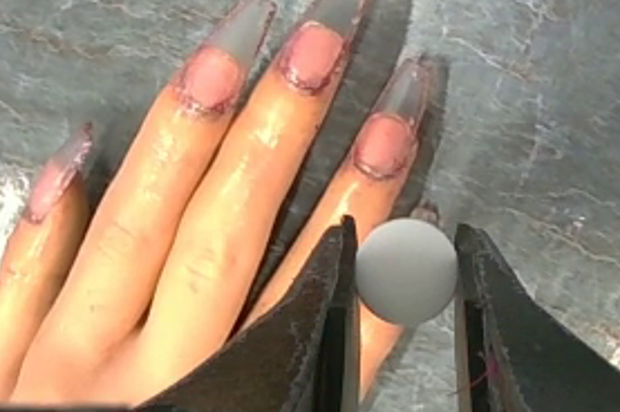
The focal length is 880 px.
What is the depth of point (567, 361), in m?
0.090
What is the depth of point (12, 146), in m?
0.212
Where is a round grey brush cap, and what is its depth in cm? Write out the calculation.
Position in the image: (406, 258)
Opposite edges: (407, 218), (407, 325)
Size in pixels = 325 - 218 = 107 px
Actual size ≈ 1.6 cm
Depth = focal length * actual size / size in pixels = 880 * 1.6 / 107 = 13.2 cm
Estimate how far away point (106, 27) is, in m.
0.195
